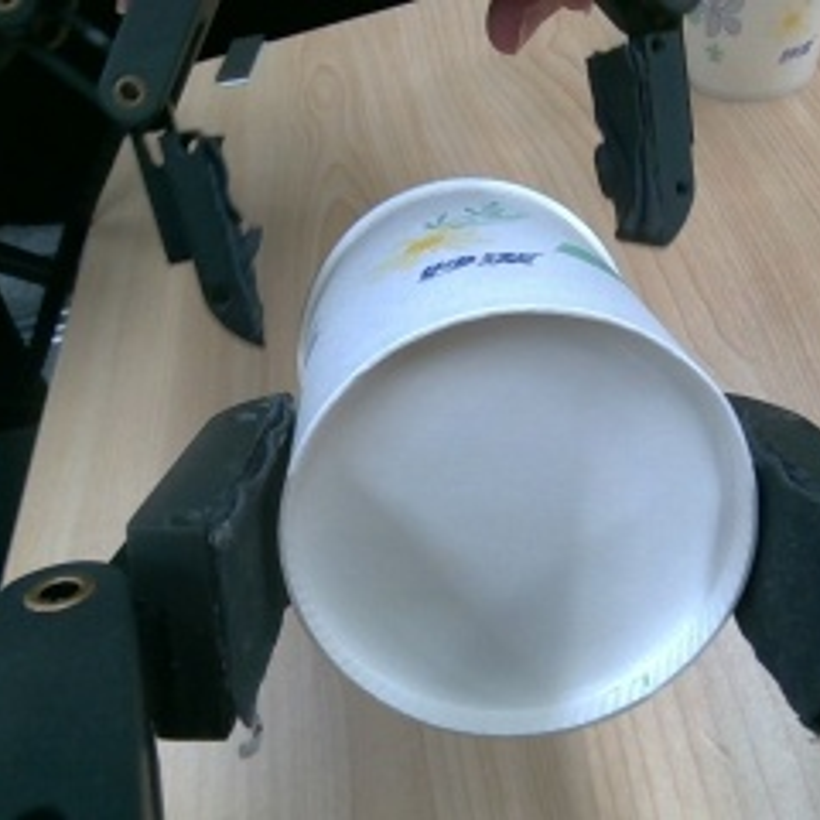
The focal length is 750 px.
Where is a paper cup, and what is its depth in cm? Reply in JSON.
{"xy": [517, 510], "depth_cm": 8.0}
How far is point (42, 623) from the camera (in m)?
0.064
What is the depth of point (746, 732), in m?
0.177
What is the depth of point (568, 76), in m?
0.359
